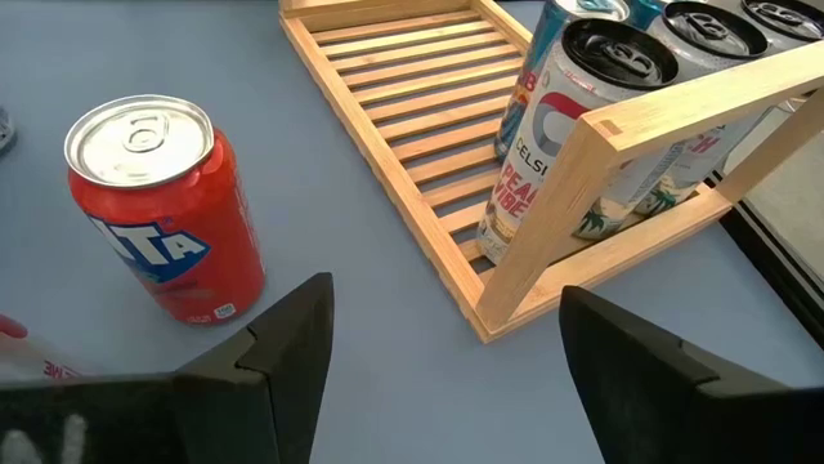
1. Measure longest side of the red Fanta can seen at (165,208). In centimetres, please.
I make the red Fanta can seen at (165,208) about 12.8 cm.
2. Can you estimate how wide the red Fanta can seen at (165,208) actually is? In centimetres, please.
I'd estimate 6.5 cm.
